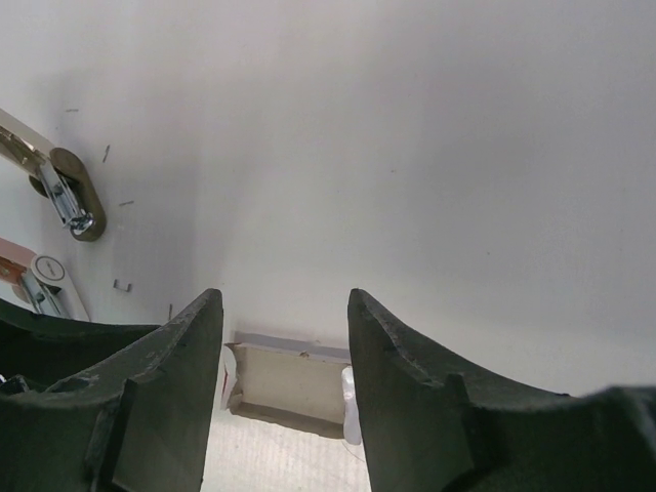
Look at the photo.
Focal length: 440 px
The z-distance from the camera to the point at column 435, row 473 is 0.066 metres.
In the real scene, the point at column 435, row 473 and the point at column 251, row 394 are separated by 0.188 metres, point to point.
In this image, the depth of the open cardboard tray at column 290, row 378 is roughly 0.233 metres.
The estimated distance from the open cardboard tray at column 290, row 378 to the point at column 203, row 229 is 0.101 metres.
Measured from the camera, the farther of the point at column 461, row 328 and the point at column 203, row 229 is the point at column 203, row 229.
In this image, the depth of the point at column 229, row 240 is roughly 0.253 metres.
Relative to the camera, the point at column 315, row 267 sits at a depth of 0.234 metres.
